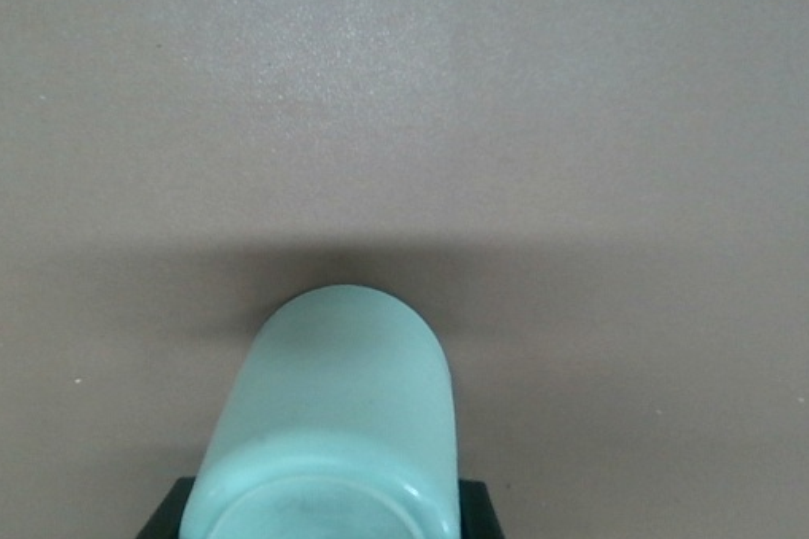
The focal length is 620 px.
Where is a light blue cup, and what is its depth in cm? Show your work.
Location: (320, 523)
Opposite edges: (199, 476), (456, 476)
Size in the image = 456 - 199 = 257 px
Actual size ≈ 5.3 cm
Depth = focal length * actual size / size in the image = 620 * 5.3 / 257 = 12.8 cm
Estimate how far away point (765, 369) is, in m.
0.196
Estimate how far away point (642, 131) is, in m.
0.181
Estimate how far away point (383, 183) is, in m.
0.185
